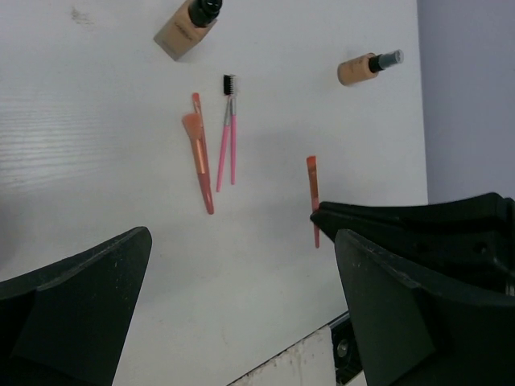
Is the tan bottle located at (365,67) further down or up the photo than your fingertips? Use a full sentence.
The tan bottle located at (365,67) is further up in the photo.
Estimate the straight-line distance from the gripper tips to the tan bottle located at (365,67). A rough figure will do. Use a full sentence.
The distance from the fingertips to the tan bottle located at (365,67) is 40 centimetres.
